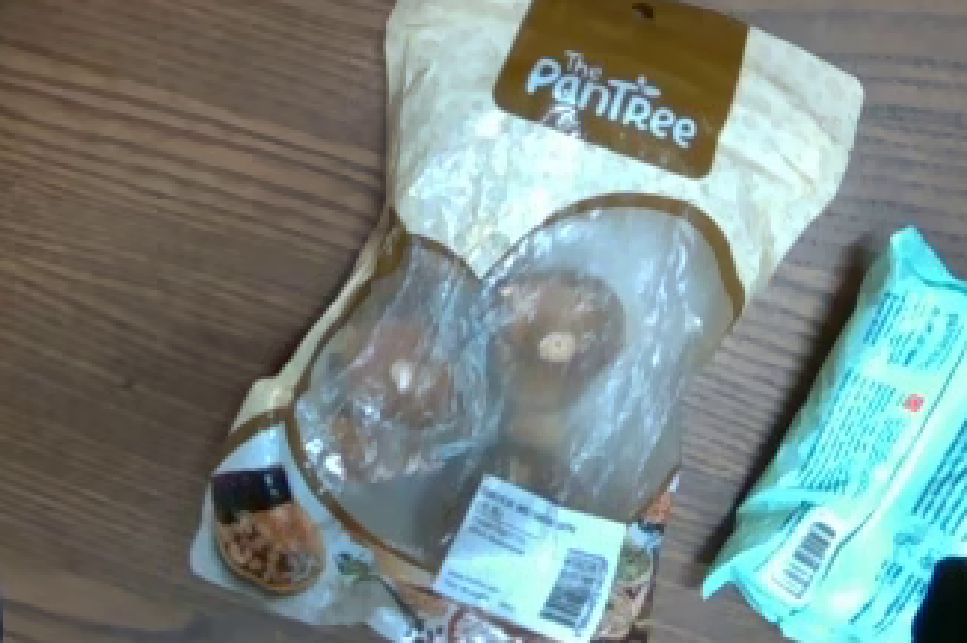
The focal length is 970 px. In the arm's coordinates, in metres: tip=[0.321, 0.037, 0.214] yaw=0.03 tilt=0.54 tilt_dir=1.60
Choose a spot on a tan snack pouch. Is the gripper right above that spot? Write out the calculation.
Tan snack pouch: pixel (437, 499)
Where the gripper would land: (442, 427)
Error right in the picture ~ -0.001 m
Error up in the picture ~ -0.020 m
Picture right, in the arm's axes = (cos(yaw), sin(yaw)) = (cos(0.03), sin(0.03)) = (1.000, 0.030)
Picture up, in the arm's axes = (-sin(yaw), cos(yaw)) = (-0.030, 1.000)
Move = error right * picture right + error up * picture up = -0.001 * (1.000, 0.030) + (-0.020) * (-0.030, 1.000) = (0.000, -0.020) m
Goal = tip + move = (0.321, 0.037) + (0.000, -0.020) = (0.321, 0.017) m
Distance to move = sqrt(0.000**2 + (-0.020)**2) = 0.02000 m
Lined up (within 0.02 m)? 0.02000 >= 0.02, so no
